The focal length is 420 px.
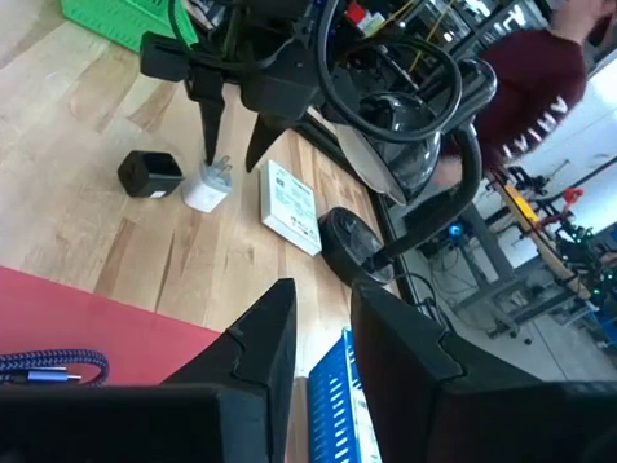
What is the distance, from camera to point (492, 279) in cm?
326.6

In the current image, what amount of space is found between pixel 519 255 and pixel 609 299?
1.169 meters

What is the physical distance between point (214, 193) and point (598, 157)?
15.199ft

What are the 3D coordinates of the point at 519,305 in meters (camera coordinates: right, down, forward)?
(1.657, 0.585, 3.388)

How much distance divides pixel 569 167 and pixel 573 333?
172.1 cm

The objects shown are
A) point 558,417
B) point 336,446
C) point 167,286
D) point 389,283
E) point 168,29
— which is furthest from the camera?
point 389,283

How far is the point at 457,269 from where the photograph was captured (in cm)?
349.3

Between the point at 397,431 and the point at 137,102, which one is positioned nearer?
the point at 397,431

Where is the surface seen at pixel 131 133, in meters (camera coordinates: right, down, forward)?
(-0.170, -0.094, 0.397)

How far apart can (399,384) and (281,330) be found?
0.076 ft

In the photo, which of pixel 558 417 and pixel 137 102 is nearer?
pixel 558 417

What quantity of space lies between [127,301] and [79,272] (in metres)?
0.037

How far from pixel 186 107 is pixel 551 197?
12.561ft

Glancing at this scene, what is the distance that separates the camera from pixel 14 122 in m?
0.304

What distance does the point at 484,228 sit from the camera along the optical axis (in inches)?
132.12

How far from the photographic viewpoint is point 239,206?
460mm

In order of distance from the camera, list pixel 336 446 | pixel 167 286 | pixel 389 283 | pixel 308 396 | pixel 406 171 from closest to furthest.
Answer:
pixel 336 446 < pixel 167 286 < pixel 308 396 < pixel 406 171 < pixel 389 283

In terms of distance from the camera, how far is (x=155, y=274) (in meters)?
0.317

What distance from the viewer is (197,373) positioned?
61 mm

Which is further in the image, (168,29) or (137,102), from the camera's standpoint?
(168,29)

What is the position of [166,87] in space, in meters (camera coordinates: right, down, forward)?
(-0.171, -0.173, 0.499)

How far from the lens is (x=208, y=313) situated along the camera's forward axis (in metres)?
0.332

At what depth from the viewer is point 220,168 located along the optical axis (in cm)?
39.1
